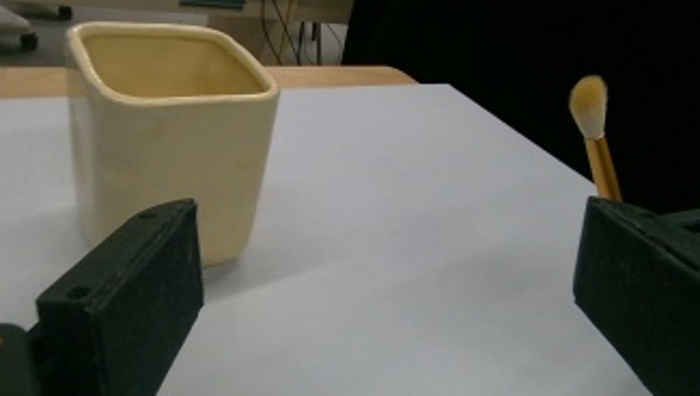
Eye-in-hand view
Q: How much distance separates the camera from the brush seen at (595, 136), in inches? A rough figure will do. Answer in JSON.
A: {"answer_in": 6}
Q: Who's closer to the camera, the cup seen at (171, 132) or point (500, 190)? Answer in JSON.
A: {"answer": "cup seen at (171, 132)"}
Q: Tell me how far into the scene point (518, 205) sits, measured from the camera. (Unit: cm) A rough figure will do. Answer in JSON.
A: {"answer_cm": 42}
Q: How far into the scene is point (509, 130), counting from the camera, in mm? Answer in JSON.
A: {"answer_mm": 559}
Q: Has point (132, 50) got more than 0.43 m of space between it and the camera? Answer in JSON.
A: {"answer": false}
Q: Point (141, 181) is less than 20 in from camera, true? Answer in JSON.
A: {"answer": true}
